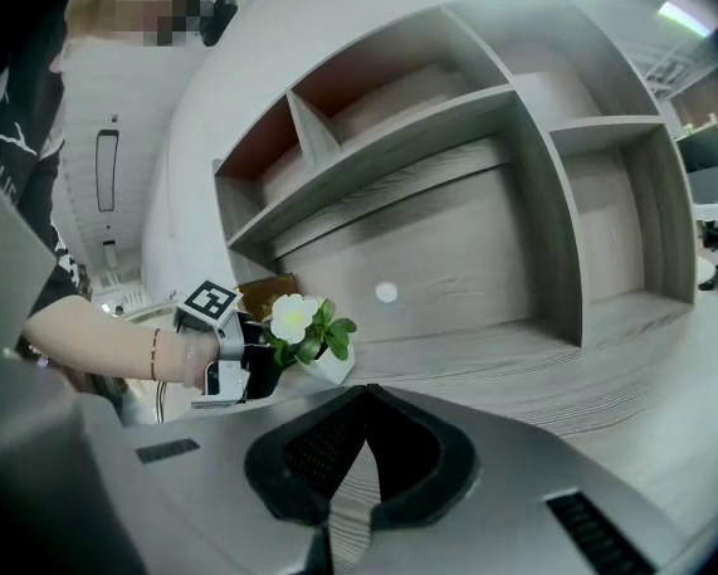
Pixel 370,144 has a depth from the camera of 22.2cm.
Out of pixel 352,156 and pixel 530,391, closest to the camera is pixel 530,391.
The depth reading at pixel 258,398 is 23.4cm.
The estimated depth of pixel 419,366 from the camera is 27.7cm.
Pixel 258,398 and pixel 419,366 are 24.8cm apart.
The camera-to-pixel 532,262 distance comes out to 26.0cm.
